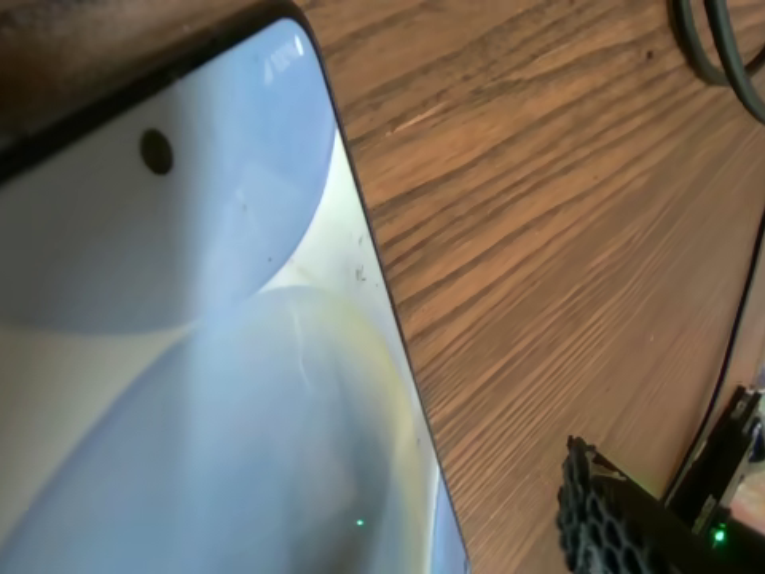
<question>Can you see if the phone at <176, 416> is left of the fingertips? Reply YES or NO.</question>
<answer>YES.</answer>
